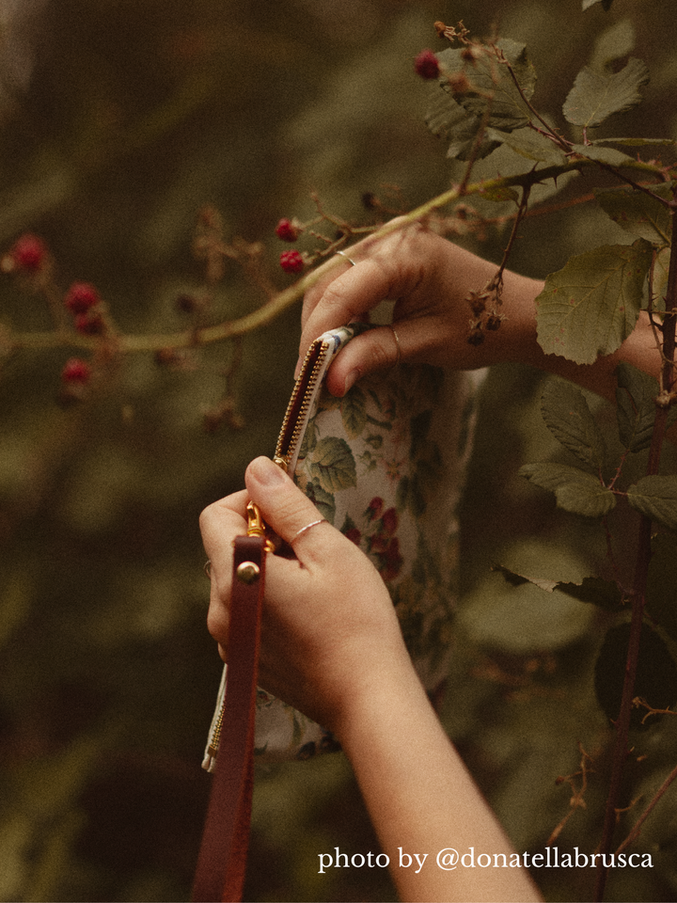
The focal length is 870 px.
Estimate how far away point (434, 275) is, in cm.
44.4
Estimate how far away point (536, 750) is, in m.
0.630
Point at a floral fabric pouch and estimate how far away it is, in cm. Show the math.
Position in the image: (380, 505)
Opposite edges: (335, 746), (402, 366)
Apparent size = sqrt((402 - 335)^2 + (746 - 366)^2) = 386 px
Actual size ≈ 20.4 cm
Distance from the camera = focal length * actual size / apparent size = 870 * 20.4 / 386 = 46.0 cm
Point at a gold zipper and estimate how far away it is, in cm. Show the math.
Position in the image: (282, 459)
Opposite edges: (203, 764), (316, 339)
Apparent size = sqrt((316 - 203)^2 + (764 - 339)^2) = 440 px
Actual size ≈ 20.2 cm
Distance from the camera = focal length * actual size / apparent size = 870 * 20.2 / 440 = 39.9 cm
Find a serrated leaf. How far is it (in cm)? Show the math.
Position in the image: (574, 590)
Opposite edges: (492, 569), (621, 598)
Apparent size = sqrt((621 - 492)^2 + (598 - 569)^2) = 132 px
Actual size ≈ 5.8 cm
Distance from the camera = focal length * actual size / apparent size = 870 * 5.8 / 132 = 38.2 cm
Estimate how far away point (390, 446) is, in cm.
45.1
